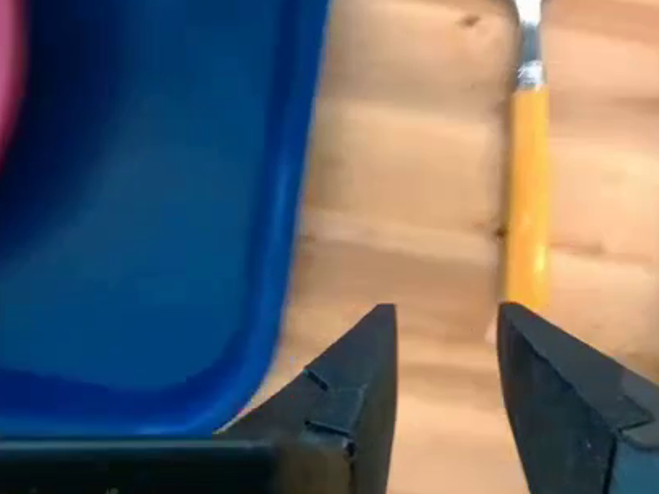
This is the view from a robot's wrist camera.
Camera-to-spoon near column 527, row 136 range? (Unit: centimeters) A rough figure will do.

21 cm

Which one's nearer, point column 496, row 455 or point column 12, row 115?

point column 12, row 115

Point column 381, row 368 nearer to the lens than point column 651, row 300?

yep

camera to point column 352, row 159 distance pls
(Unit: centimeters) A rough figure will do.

22 cm

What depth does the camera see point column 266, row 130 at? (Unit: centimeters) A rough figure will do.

22 cm

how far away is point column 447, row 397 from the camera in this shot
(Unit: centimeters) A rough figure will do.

24 cm

